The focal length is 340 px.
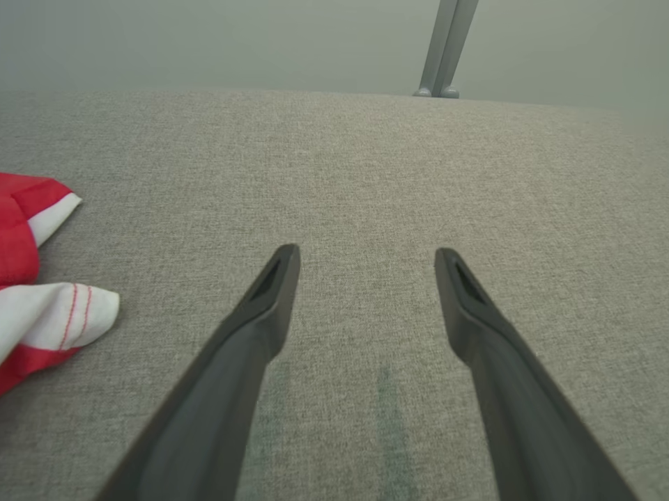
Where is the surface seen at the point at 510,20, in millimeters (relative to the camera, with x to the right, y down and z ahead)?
(293, -385, 527)

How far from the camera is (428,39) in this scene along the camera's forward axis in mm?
538

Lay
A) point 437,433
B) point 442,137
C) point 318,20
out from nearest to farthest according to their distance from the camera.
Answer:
point 437,433, point 442,137, point 318,20

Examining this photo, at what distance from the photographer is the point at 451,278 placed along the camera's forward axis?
0.092 metres

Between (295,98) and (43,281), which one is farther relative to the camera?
(295,98)

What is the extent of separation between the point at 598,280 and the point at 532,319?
0.059m

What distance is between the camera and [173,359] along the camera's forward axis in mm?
150

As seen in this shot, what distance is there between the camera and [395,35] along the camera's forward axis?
52.6 cm

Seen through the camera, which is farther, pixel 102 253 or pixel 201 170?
pixel 201 170

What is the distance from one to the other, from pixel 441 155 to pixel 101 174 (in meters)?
0.232

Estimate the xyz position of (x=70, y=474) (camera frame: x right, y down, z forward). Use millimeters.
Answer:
(-94, 80, 123)

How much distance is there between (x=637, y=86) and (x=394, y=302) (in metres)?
0.862

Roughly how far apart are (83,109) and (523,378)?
1.082ft

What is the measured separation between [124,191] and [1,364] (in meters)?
0.114

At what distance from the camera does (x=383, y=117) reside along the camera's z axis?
0.947ft

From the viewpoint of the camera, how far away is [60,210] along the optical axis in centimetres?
18.6

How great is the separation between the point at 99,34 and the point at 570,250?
0.618 meters

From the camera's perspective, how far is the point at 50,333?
13.4 cm

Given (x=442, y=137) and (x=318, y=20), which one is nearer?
(x=442, y=137)

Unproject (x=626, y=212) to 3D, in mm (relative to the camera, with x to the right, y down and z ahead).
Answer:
(215, -28, 232)

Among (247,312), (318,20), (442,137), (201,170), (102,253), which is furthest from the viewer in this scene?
(318,20)

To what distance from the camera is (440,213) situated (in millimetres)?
214

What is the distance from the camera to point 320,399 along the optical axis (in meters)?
0.144
